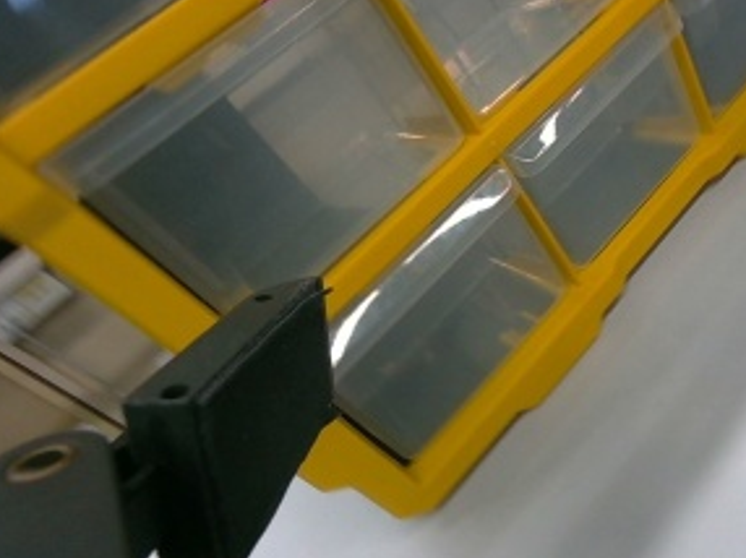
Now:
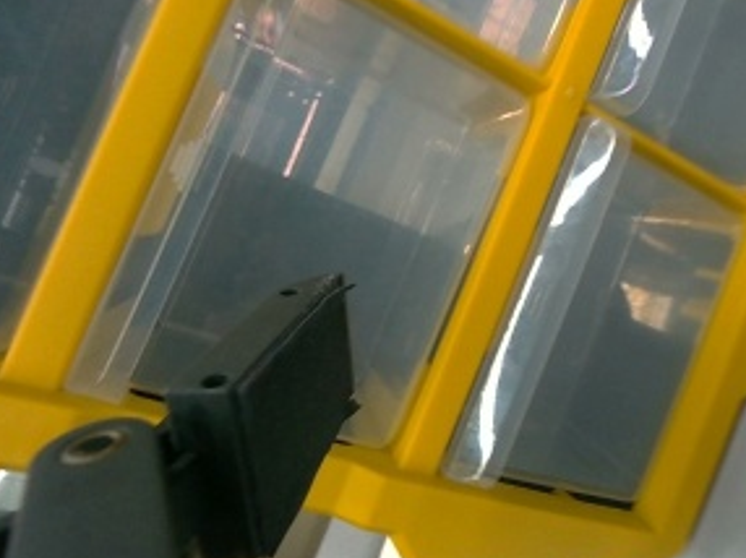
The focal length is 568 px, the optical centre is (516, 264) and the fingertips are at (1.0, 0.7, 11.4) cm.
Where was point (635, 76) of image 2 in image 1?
[538, 154]
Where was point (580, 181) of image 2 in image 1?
[475, 204]
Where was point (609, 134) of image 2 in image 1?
[506, 182]
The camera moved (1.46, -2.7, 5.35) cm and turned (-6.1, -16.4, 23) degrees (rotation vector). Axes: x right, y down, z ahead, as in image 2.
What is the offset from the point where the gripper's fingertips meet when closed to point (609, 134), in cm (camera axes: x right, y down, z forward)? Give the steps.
Match in image 1: (506, 182)
Lens distortion: small
With the camera's turn undone = (506, 182) rotated by (6.1, 16.4, -23) degrees = (623, 95)
Shift in y = 95 − 134 = -39 px
Pixels from centre = 95 − 264 = -169 px
Depth = (focal length × move down − pixels from centre × move ahead) ÷ shift = (568 × (-2.7) − (-169) × 5.35) ÷ (-39) = (-1533.6 − (-904.15)) ÷ (-39) = -629.45 ÷ (-39) = 16.1 cm
Right of the camera = (x − centre x) × depth ÷ focal length = (609 − 516) × 16.1 ÷ 568 = 2.6 cm
Down from the camera = (y − centre y) × depth ÷ focal length = (134 − 264) × 16.1 ÷ 568 = -3.7 cm
From the fingertips = (right, down, depth) − fingertips = (2.6, -3.7, 16.1) − (1.0, 0.7, 11.4) = (1.6, -4.4, 4.7) cm
If I closed now, would that point be between the fingertips? no
